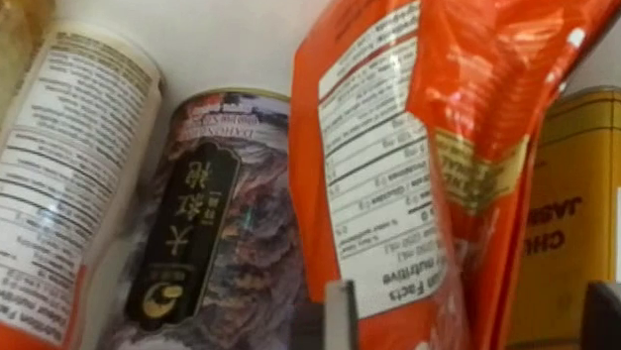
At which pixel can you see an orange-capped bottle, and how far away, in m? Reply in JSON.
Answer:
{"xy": [37, 208], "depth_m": 0.261}

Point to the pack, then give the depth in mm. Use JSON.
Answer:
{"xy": [383, 140], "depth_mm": 185}

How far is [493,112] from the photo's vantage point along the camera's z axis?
179 mm

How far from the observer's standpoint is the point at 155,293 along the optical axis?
27.5cm

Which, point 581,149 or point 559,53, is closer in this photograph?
point 559,53

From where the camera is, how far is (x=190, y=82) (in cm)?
32.2

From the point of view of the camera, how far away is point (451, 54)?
18.5 centimetres

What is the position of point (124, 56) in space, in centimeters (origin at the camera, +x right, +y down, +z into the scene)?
(-7.4, -4.7, 29.9)

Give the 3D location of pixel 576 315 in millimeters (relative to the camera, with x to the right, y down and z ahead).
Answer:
(86, 46, 229)

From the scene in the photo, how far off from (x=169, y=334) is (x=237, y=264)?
3.6 centimetres

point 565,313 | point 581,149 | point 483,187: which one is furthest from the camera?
point 581,149

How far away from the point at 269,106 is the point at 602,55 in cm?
13.2

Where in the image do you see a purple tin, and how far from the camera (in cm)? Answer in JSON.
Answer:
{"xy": [217, 219], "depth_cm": 28.6}

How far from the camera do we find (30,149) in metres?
0.268

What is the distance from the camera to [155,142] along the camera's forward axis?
337 mm

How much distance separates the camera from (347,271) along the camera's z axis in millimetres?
181

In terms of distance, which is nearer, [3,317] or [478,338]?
[478,338]

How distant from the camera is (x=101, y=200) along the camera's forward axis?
0.278 meters

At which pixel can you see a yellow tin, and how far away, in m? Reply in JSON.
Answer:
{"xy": [572, 239], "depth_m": 0.244}

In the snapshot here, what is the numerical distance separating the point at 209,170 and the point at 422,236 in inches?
5.82
